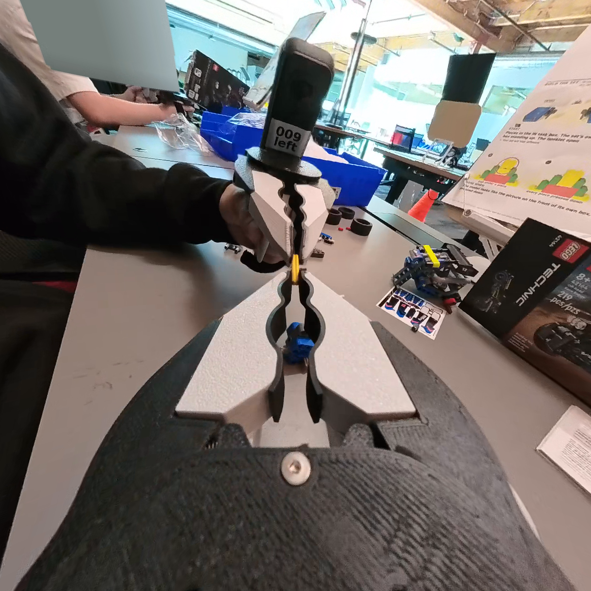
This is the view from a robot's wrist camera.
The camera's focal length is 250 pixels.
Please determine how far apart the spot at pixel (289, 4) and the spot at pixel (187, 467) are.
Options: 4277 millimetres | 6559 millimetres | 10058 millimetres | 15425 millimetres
6559 millimetres

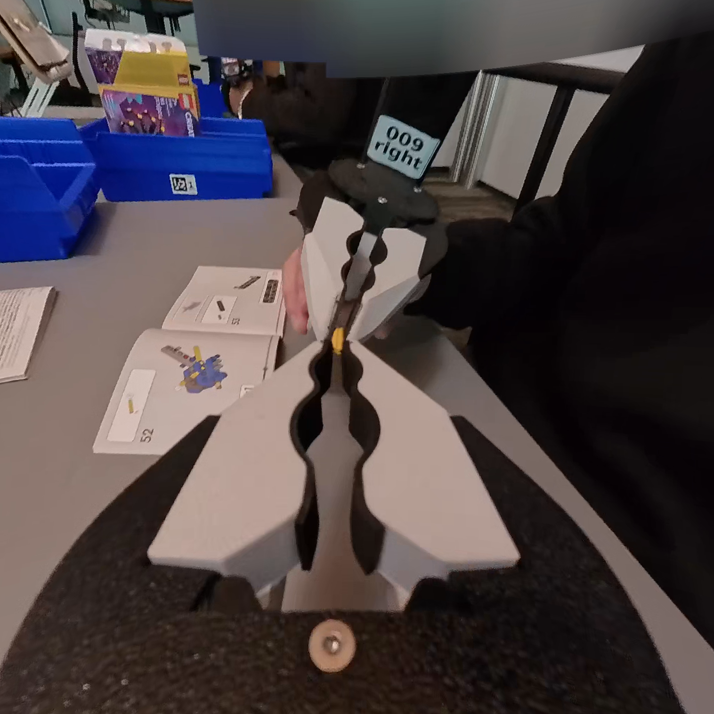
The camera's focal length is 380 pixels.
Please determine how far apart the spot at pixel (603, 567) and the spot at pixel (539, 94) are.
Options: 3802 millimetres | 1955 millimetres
3802 millimetres

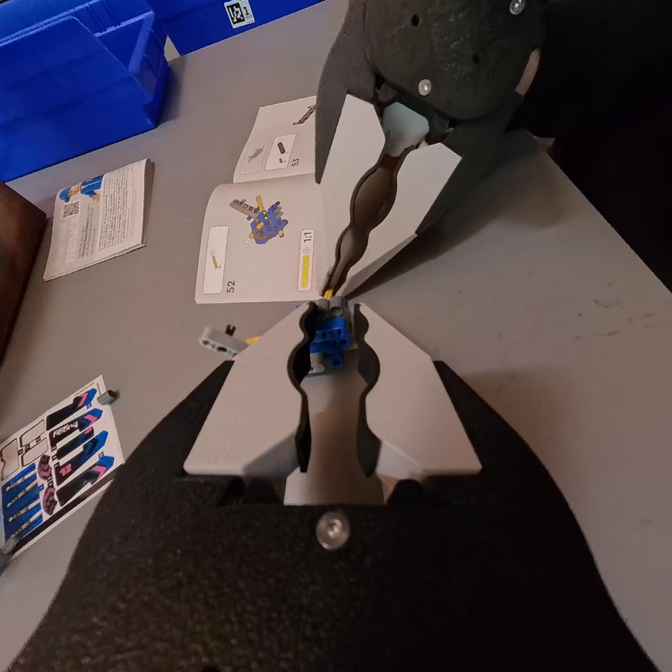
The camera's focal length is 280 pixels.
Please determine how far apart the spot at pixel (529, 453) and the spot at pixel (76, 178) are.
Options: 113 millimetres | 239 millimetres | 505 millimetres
505 millimetres

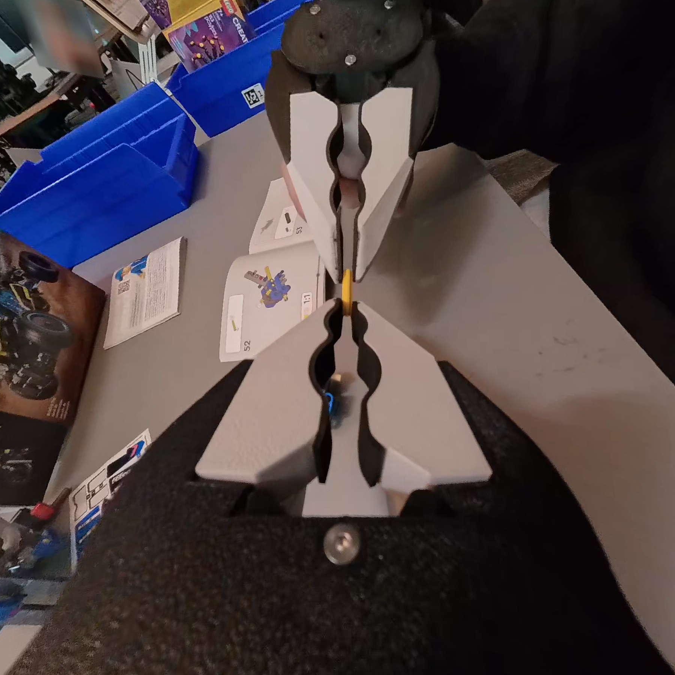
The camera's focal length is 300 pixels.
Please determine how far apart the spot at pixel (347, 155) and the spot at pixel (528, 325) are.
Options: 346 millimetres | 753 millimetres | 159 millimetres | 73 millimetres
159 millimetres

